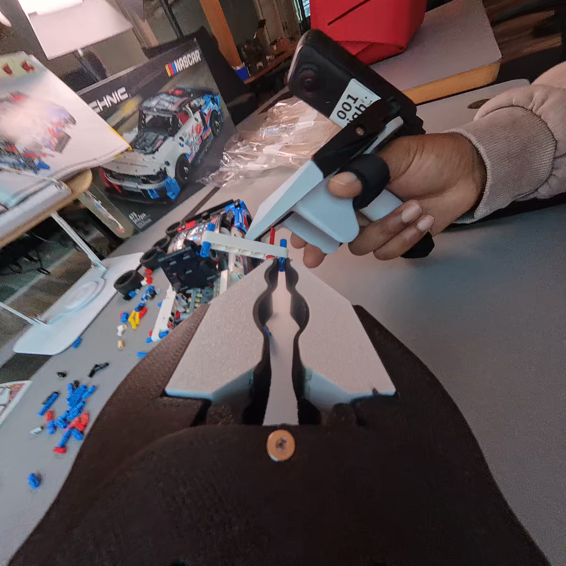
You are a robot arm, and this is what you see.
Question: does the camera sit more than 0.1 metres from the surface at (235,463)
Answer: No

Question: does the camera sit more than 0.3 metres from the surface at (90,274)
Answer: Yes

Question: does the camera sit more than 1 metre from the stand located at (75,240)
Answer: No

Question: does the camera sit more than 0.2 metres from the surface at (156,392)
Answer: No

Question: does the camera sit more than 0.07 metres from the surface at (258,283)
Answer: Yes

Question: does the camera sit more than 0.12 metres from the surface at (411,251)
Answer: Yes

